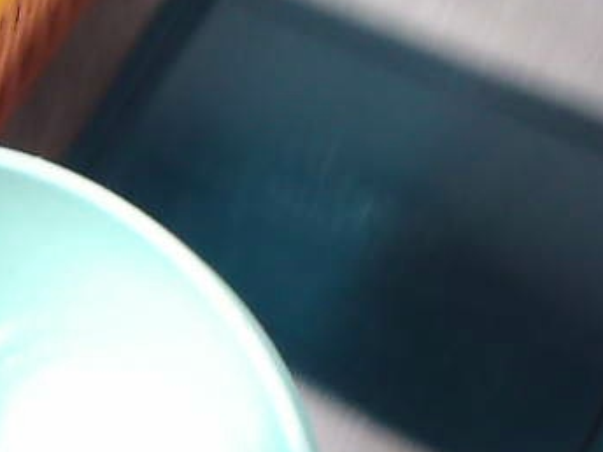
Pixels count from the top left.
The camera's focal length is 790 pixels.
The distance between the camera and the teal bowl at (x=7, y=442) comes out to 157 mm.
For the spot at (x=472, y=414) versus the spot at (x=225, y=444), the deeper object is the spot at (x=472, y=414).
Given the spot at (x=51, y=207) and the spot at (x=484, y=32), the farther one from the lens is the spot at (x=484, y=32).
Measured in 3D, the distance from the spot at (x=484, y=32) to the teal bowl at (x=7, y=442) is 276 mm.
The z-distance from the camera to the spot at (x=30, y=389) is 157 mm.
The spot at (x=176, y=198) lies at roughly 354 mm from the camera.
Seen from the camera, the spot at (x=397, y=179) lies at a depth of 339 mm.
